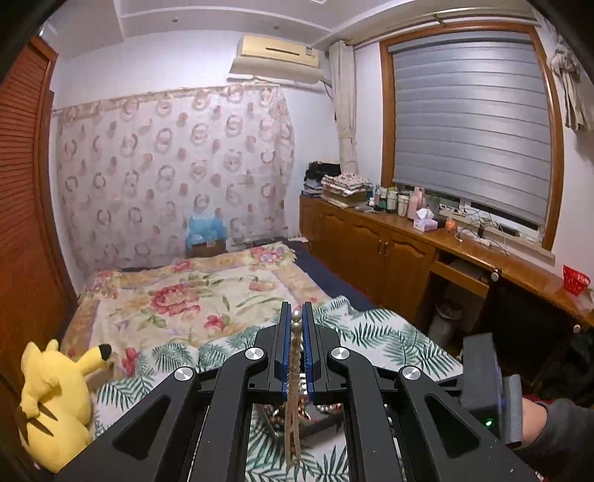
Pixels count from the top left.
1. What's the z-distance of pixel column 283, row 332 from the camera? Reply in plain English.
The camera's distance to pixel column 283, row 332 comes out to 0.10 m.
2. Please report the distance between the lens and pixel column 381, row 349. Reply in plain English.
In camera coordinates, pixel column 381, row 349 has a depth of 0.42 m.
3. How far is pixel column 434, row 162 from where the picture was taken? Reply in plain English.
The camera is separated from pixel column 434, row 162 by 1.45 m.
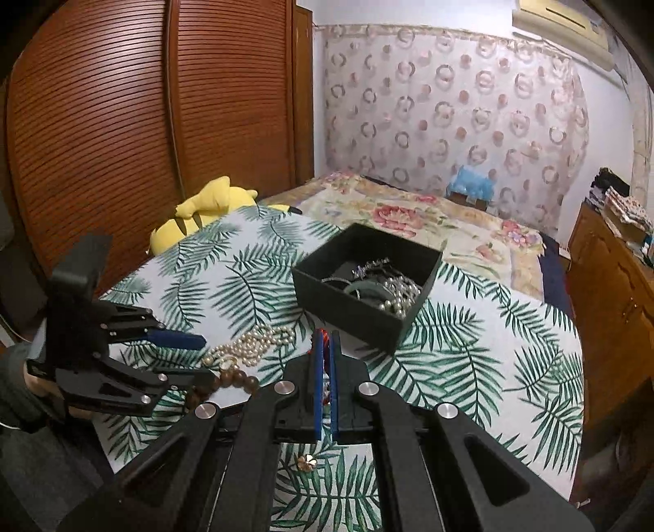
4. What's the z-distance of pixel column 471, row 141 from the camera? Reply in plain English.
The camera's distance to pixel column 471, row 141 comes out to 1.52 m.
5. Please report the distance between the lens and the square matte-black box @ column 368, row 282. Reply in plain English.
In camera coordinates, the square matte-black box @ column 368, row 282 has a depth of 0.30 m.
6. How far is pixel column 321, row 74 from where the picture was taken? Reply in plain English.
The camera is separated from pixel column 321, row 74 by 1.79 m.
